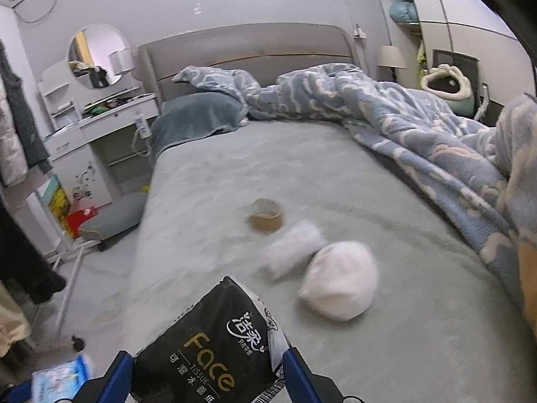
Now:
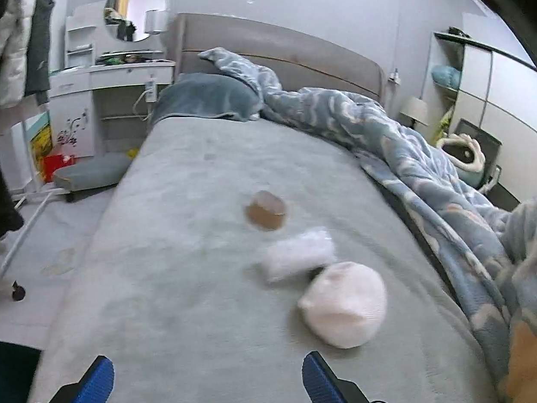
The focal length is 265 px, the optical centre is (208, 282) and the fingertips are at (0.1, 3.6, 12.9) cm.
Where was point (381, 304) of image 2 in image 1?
[371, 274]
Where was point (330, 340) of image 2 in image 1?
[333, 316]
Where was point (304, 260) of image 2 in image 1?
[295, 254]
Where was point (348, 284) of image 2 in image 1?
[331, 268]
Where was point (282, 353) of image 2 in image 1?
[293, 337]
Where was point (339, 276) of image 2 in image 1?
[323, 262]
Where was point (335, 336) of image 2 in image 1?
[332, 312]
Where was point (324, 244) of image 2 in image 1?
[308, 234]
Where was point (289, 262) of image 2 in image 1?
[283, 259]
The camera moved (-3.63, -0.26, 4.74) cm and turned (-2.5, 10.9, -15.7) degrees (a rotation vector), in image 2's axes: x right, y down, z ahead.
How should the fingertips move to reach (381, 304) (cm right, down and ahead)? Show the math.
In image 1: (371, 274)
Lens distortion: too large to triangulate
Estimated depth ≈ 16.3 cm
Right of the camera ≈ 12.7 cm
Down from the camera ≈ 1.6 cm
Offset = (right, down, depth) - fingertips = (12.7, 1.6, 16.3) - (0.1, 3.6, 12.9) = (12.6, -2.0, 3.4) cm
Would the fingertips close on that exact spot? no
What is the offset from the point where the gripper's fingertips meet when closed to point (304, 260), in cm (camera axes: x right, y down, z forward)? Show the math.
In image 1: (295, 254)
Lens distortion: small
With the camera's turn undone = (295, 254) rotated by (2.5, -10.9, 15.7) degrees = (248, 261)
Disparity in x = 248 - 304 = -56 px
Pixels from centre = 248 - 208 = 40 px
Depth = (focal length × move right - pixels from centre × move ahead) / disparity = (265 × (-3.63) - 40 × 4.74) / (-56) = (-961.95 - 189.6) / (-56) = -1151.55 / (-56) = 20.6 cm
Right of the camera ≈ 7.9 cm
Down from the camera ≈ -1.8 cm
Offset = (right, down, depth) - fingertips = (7.9, -1.8, 20.6) - (0.1, 3.6, 12.9) = (7.8, -5.4, 7.7) cm
Would the fingertips close on that exact spot? no
